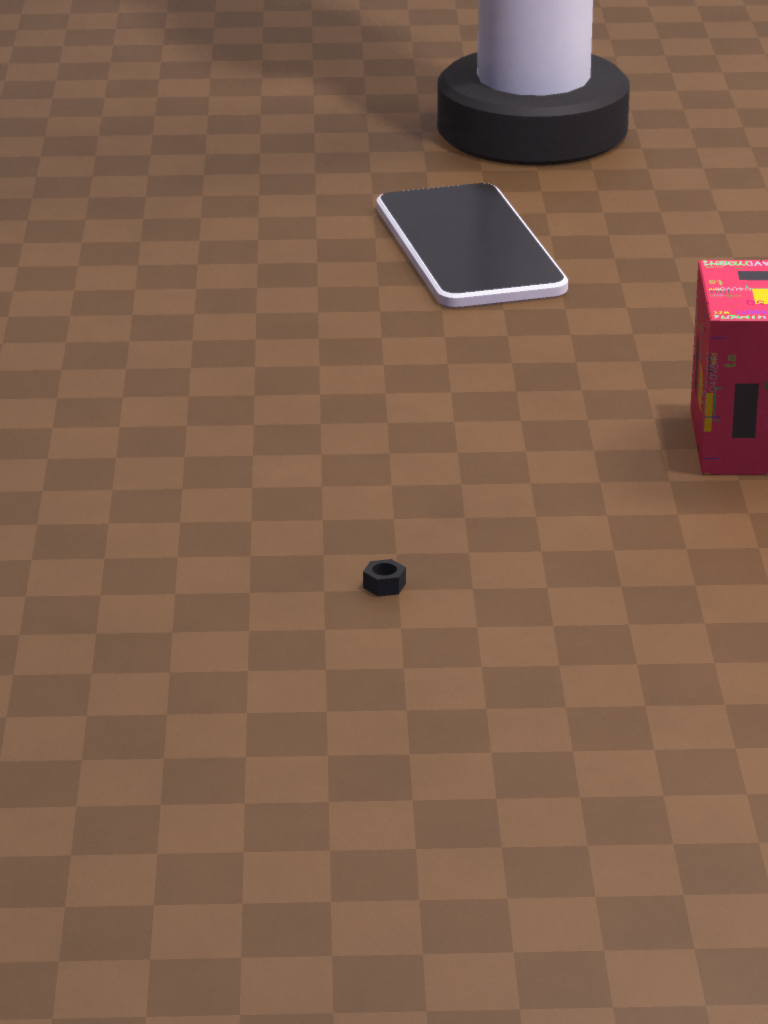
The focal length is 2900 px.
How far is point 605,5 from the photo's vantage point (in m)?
1.898

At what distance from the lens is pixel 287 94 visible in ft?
5.751

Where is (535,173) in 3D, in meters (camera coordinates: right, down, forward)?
(0.086, -0.192, 1.640)

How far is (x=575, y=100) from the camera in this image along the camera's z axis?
164.3 cm

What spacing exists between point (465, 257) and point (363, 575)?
33.6 cm

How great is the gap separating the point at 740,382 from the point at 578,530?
102mm

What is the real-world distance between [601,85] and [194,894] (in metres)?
0.761

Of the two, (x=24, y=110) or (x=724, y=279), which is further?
(x=24, y=110)

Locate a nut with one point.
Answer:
(384, 577)

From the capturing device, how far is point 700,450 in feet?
4.340

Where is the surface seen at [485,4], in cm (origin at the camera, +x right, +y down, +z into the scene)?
(5.8, -28.8, 164.4)

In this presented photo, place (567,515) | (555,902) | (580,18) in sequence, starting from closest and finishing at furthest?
(555,902) → (567,515) → (580,18)

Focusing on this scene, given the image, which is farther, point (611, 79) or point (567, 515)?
point (611, 79)

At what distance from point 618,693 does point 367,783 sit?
0.118 m

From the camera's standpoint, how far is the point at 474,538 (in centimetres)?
126.6

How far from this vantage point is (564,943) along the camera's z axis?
3.314ft

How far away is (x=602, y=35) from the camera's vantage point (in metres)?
1.846

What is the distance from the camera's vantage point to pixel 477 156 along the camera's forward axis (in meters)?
1.659
